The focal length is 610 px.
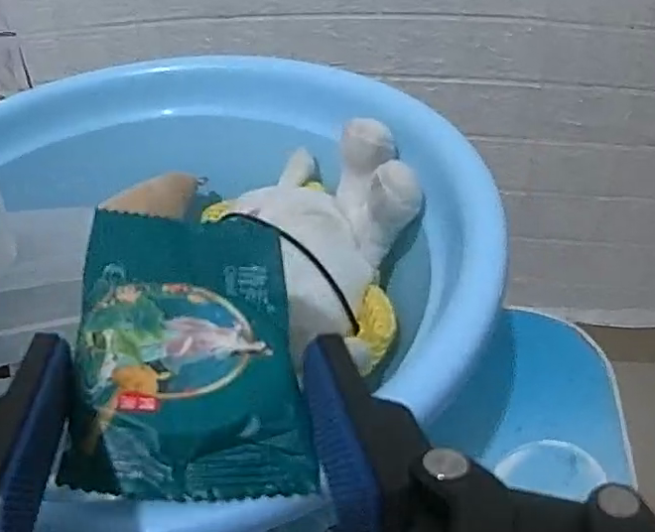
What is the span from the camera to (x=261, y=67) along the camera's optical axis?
0.279 metres

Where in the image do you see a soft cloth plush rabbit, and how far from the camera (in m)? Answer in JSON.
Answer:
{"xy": [333, 215], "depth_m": 0.232}

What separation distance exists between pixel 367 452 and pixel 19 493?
50 millimetres

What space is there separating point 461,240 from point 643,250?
742 mm

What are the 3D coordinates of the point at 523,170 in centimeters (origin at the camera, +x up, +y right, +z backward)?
(11.4, 25.4, -74.6)

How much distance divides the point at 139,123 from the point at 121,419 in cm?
21.6

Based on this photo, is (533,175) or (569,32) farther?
(533,175)

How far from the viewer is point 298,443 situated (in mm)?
118

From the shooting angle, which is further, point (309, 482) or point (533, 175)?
point (533, 175)

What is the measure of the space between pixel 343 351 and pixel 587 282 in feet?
2.717

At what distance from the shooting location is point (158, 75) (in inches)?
11.27

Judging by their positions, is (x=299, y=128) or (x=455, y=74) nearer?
(x=299, y=128)

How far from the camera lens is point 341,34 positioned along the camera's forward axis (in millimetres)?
667

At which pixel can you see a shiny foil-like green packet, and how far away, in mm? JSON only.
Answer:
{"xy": [190, 364], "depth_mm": 119}

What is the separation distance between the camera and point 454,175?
20.2cm

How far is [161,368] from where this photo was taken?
0.381 ft

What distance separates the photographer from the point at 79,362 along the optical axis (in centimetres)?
11.3

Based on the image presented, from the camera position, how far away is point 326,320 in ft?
0.719

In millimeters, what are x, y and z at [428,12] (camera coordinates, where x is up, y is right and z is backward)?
(275, 122, -634)
